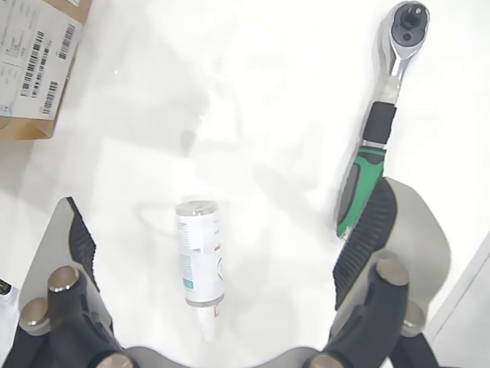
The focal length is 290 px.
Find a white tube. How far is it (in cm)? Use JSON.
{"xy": [200, 253], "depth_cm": 26.6}
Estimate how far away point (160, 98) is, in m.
0.278
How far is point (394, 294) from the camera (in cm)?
7.3
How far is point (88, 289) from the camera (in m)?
0.079
